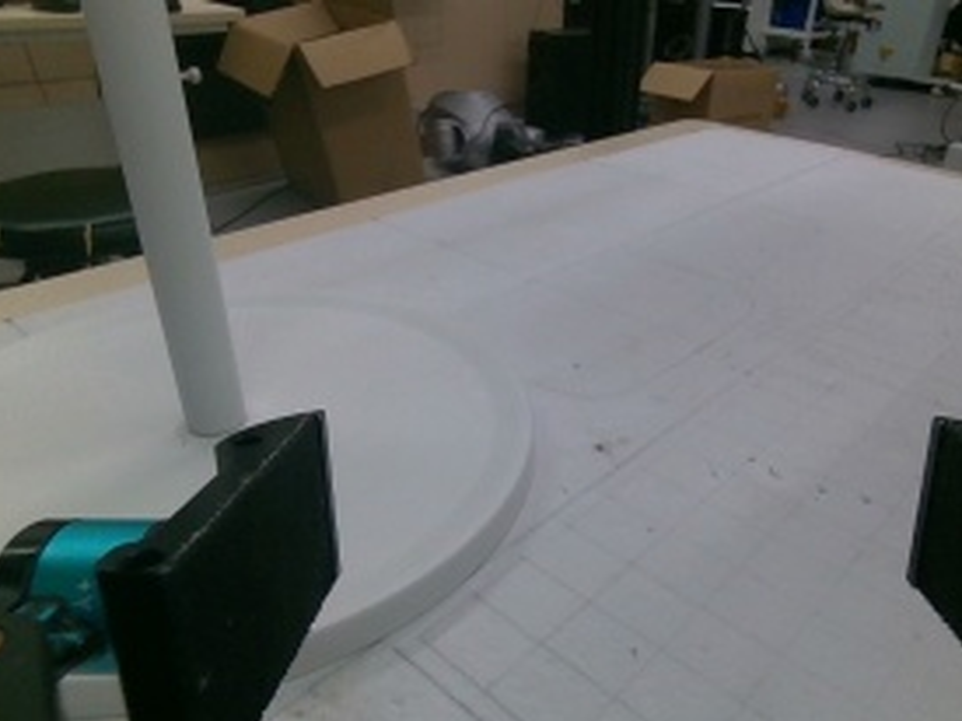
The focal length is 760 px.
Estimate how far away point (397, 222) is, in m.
0.456
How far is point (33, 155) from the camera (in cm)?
167.1
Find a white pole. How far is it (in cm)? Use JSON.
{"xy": [145, 113], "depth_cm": 19.4}
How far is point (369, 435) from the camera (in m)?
0.252
